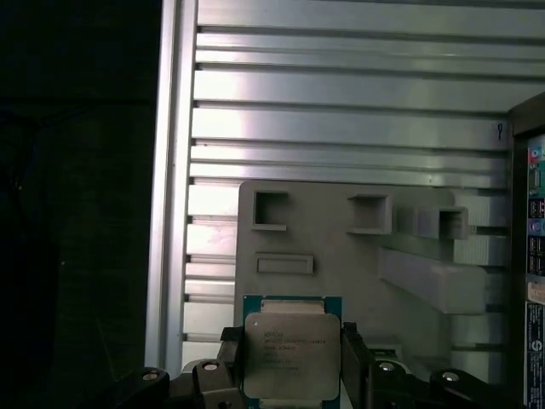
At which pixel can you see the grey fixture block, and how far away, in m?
(341, 247), 0.337 m

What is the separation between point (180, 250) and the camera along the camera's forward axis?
1.131 ft

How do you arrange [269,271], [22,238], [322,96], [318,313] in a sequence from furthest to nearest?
[22,238] → [322,96] → [269,271] → [318,313]

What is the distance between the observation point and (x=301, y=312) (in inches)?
5.92

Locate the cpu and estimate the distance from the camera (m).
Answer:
[291,353], 0.149 m

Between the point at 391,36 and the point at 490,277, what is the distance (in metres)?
0.270

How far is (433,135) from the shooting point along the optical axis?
348 millimetres

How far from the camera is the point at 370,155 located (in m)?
0.348

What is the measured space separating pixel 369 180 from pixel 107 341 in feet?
3.809

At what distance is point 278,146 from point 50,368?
127.6 cm

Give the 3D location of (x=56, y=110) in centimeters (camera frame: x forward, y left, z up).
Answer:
(114.7, 73.5, 33.5)

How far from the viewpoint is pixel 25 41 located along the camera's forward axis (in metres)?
1.179

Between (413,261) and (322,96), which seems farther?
(322,96)

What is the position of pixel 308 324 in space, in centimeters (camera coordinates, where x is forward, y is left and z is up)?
(14.9, -1.7, -5.1)

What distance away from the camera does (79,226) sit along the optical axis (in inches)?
46.34

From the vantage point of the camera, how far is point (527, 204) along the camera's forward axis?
0.325 metres

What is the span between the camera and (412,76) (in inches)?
13.77

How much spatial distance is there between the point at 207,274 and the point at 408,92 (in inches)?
11.03

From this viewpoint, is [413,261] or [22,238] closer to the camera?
[413,261]
